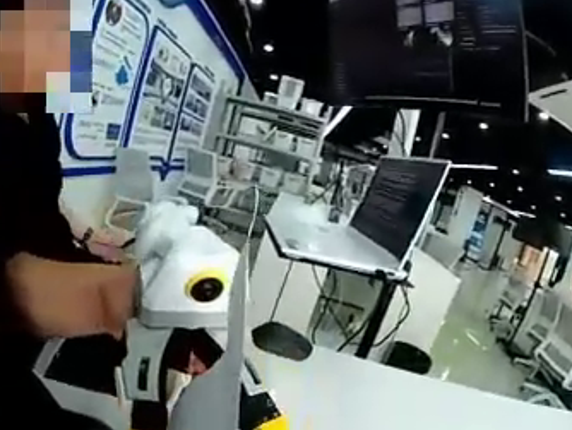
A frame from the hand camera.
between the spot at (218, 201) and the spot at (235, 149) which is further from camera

The spot at (235, 149).

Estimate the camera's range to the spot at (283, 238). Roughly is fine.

0.7 meters.

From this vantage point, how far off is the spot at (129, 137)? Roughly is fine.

2.6 meters.

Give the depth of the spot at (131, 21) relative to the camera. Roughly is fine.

2.1 meters.

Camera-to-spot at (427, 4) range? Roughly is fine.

0.7 meters.

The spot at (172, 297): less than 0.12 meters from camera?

No.

